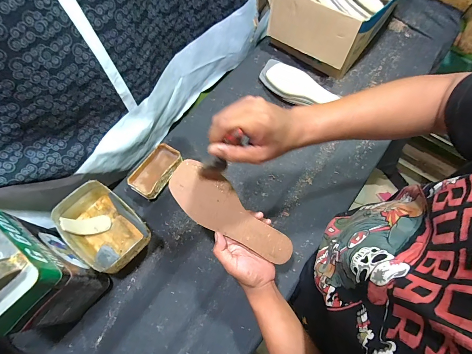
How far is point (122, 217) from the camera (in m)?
0.520
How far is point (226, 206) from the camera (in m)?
0.440
